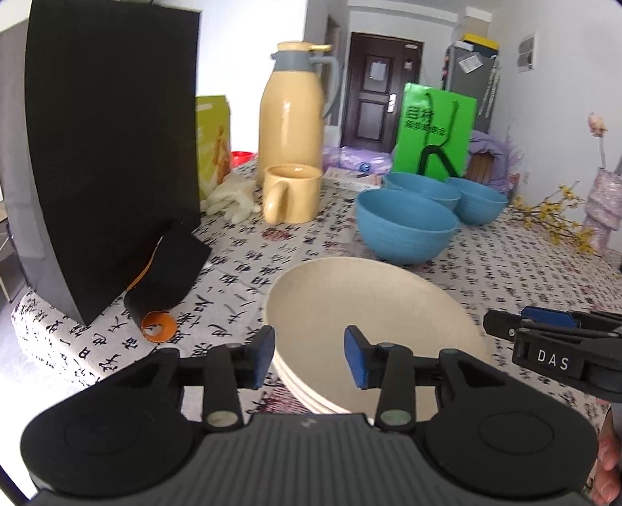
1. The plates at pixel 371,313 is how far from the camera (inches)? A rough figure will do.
Approximately 11 in.
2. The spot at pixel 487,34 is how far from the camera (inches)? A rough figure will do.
Approximately 95 in.
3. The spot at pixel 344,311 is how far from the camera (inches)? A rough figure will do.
Approximately 11 in.
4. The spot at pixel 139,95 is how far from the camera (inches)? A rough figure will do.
Approximately 10 in.
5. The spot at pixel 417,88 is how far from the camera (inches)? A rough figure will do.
Approximately 23 in.
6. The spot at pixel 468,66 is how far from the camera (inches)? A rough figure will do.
Approximately 91 in.
